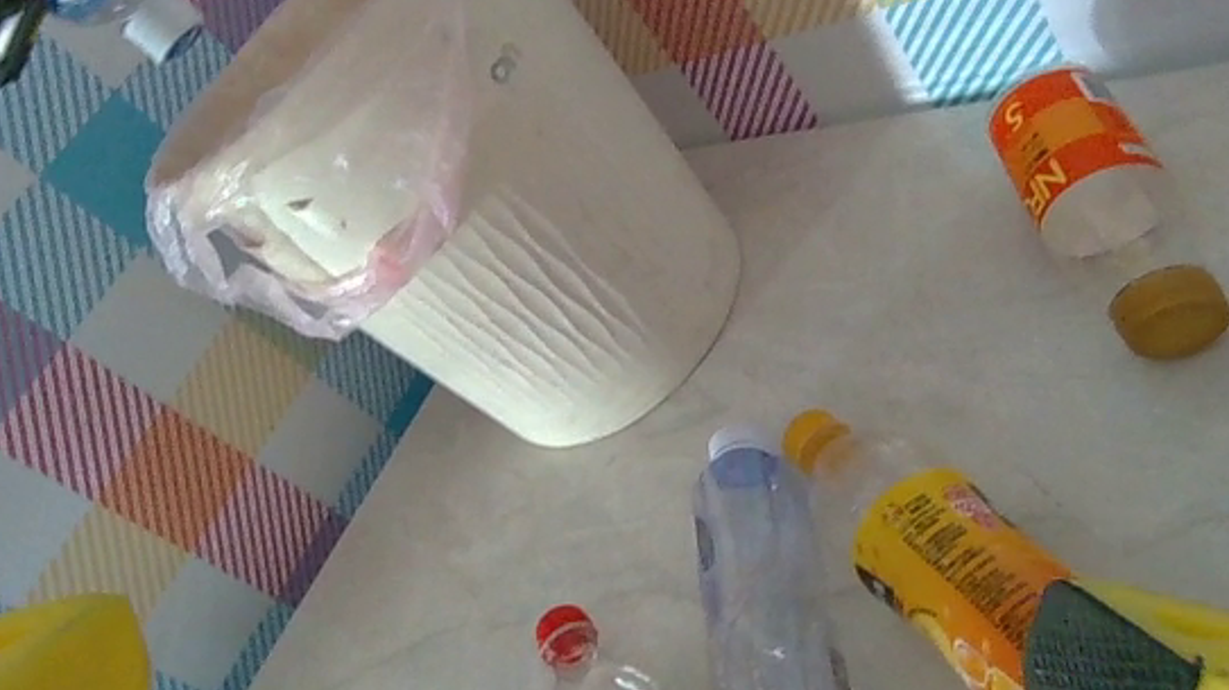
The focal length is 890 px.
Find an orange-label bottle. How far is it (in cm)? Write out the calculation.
Pixel: (935, 550)
Opposite edges: (944, 653), (1047, 554)
Apparent span = √((1047 − 944)² + (653 − 554)²) = 143 px
Actual span ≈ 5.1 cm
Distance = focal length × actual span ÷ apparent span = 890 × 5.1 ÷ 143 = 31.7 cm
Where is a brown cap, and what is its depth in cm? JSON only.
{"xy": [1173, 308], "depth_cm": 35.5}
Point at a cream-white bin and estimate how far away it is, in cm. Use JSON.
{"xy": [573, 297], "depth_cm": 51.1}
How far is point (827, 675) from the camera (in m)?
0.36
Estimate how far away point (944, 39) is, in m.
0.54
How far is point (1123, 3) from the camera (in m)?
0.47
